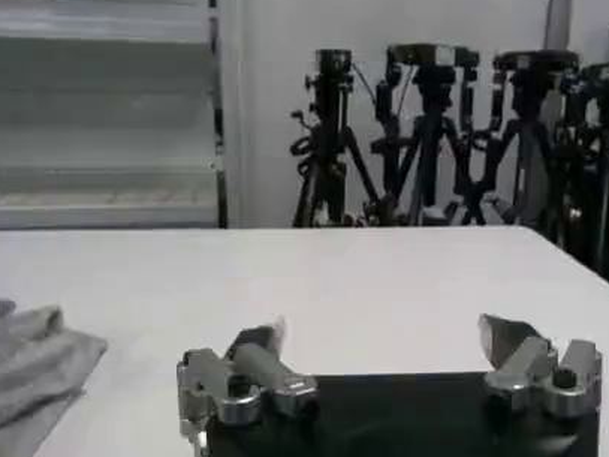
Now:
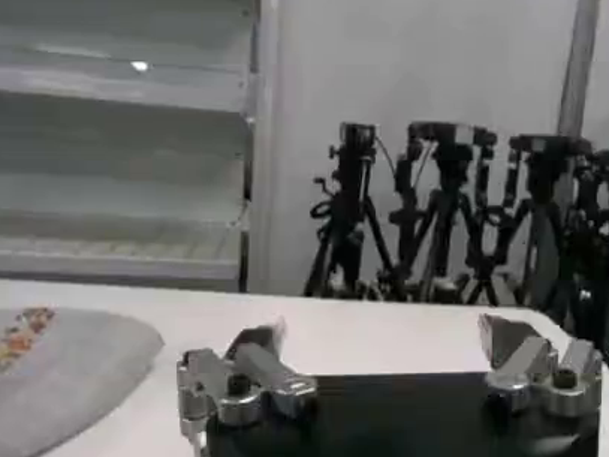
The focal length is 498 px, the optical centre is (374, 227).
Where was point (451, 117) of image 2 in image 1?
[430, 38]
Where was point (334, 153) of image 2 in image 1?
[310, 84]
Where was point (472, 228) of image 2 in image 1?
[458, 155]
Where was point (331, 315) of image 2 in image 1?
[315, 252]
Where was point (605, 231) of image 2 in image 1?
[595, 148]
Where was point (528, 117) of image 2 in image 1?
[513, 33]
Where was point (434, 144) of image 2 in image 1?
[415, 68]
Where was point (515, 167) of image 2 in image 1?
[500, 87]
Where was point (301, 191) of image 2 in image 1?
[280, 128]
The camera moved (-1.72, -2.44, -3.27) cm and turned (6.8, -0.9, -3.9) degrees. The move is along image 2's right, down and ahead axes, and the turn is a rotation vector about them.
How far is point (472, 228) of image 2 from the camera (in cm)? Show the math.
Match in image 1: (458, 155)
Lens distortion: small
With the camera's turn undone = (458, 155) rotated by (-6.8, 0.9, 3.9) degrees = (468, 221)
Disparity in y = 221 - 228 = -7 px, too small to triangulate
Depth by eye: about 139.9 cm
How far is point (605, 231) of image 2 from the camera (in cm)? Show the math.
Match in image 1: (595, 148)
Lens distortion: small
With the camera's turn undone = (595, 148) rotated by (-6.8, 0.9, 3.9) degrees = (605, 223)
Disparity in y = 223 - 231 = -8 px, too small to triangulate
Depth by eye: about 144.2 cm
